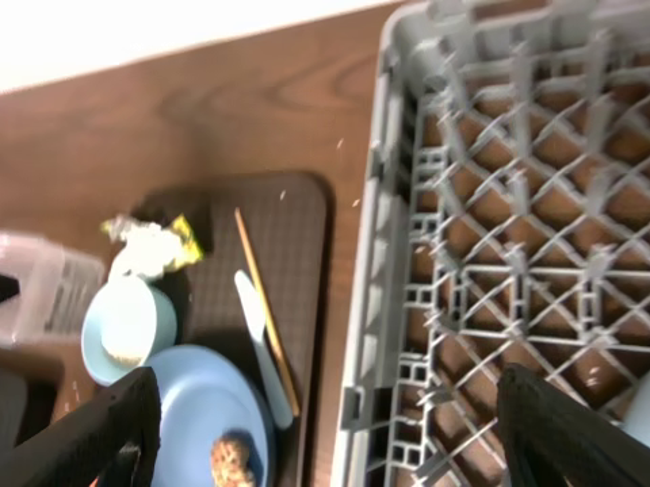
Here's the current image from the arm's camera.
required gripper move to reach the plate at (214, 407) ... Left by 0.127 m, then down by 0.285 m, then forward by 0.279 m.
